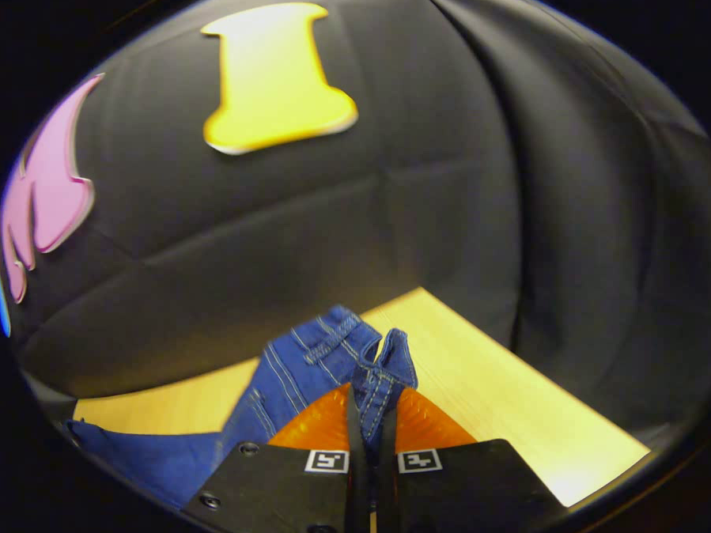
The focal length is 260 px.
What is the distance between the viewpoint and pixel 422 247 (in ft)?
1.170

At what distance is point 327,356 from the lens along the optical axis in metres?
0.180

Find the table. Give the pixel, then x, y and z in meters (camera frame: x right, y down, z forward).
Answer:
[492,379], at (0.139, 0.130, 0.207)

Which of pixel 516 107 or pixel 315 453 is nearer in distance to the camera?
pixel 315 453

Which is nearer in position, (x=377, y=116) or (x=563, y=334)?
(x=377, y=116)

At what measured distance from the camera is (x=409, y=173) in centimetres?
29.2

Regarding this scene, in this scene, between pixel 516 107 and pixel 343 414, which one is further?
pixel 516 107

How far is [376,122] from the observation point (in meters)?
0.244

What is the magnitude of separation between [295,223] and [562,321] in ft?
1.703

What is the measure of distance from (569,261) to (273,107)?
1.689 feet

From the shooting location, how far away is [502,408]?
0.172 meters

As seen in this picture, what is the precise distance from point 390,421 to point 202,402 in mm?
321

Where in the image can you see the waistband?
[386, 362]

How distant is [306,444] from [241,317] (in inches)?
9.71

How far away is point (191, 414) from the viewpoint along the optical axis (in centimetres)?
23.6

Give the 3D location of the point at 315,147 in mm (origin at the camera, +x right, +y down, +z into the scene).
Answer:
(-42, -138, 231)

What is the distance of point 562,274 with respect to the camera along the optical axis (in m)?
0.355

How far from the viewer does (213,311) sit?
10.37 inches

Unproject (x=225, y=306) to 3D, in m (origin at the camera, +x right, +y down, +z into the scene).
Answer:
(-0.154, 0.052, 0.268)
